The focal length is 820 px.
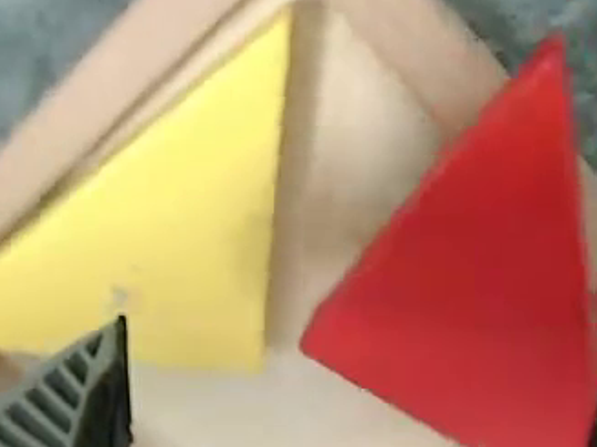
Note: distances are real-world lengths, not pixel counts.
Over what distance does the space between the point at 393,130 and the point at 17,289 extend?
0.074 m

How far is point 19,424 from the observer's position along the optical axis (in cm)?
10.0

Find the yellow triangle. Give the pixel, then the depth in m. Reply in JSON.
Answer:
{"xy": [152, 245], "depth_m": 0.142}

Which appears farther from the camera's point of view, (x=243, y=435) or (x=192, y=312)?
(x=243, y=435)

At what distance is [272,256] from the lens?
0.149m

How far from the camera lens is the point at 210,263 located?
0.465 ft

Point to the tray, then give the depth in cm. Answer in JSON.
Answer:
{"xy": [90, 99], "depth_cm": 13.3}

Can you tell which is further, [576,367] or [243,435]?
[243,435]

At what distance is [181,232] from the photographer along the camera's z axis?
140 millimetres

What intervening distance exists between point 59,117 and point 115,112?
0.033 ft

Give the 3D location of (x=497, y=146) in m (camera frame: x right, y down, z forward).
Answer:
(0.028, -0.011, 0.120)

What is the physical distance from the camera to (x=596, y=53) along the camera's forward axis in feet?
0.430

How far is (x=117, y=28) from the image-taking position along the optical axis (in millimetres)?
127

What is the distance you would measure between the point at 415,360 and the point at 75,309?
6.2cm

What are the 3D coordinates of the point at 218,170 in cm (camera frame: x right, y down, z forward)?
(-1.3, -0.9, 13.4)

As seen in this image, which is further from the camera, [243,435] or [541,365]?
[243,435]

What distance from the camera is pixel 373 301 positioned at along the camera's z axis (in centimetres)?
13.7

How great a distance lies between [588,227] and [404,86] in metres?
0.037

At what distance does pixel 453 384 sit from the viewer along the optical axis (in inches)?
5.66
